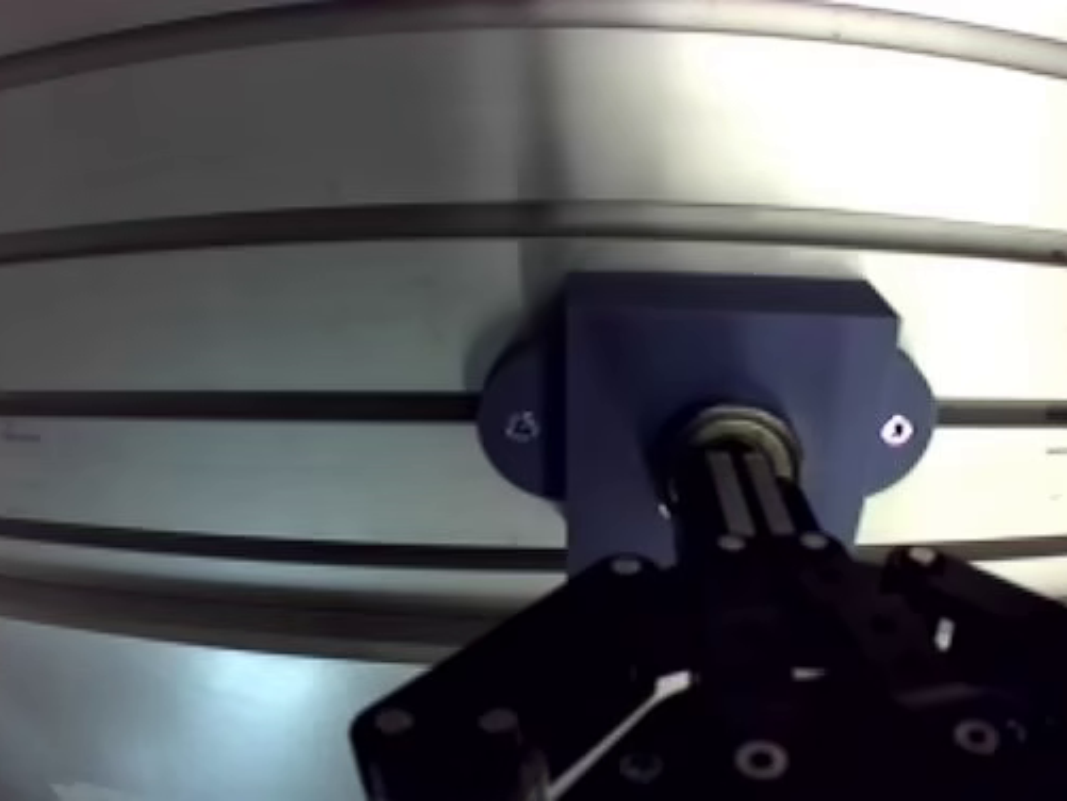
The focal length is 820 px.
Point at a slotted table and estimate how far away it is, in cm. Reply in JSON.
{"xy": [224, 278], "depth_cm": 19.3}
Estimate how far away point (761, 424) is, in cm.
17.9
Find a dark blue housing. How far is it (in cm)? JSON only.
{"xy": [629, 363], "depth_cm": 17.9}
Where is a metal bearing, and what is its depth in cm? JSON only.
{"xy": [740, 431], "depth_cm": 17.9}
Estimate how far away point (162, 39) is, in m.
0.168
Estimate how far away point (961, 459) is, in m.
0.220
